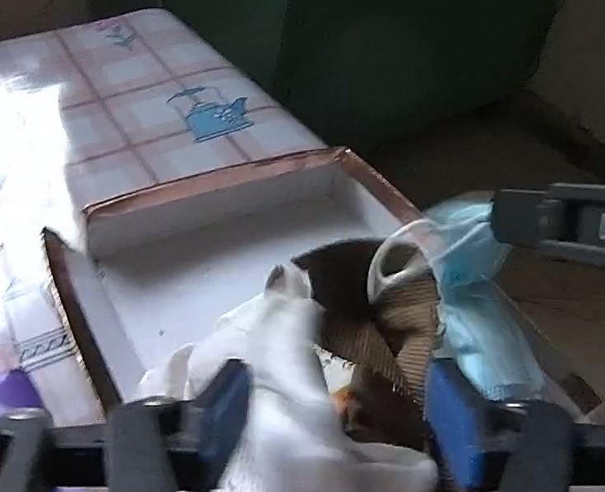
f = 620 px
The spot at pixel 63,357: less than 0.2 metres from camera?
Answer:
no
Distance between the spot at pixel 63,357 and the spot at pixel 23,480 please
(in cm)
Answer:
20.1 centimetres
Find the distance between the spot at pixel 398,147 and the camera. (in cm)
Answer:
115.1 centimetres
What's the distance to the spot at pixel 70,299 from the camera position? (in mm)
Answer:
265 millimetres
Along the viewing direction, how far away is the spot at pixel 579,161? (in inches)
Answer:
48.7 inches
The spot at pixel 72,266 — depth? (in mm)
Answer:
285 millimetres
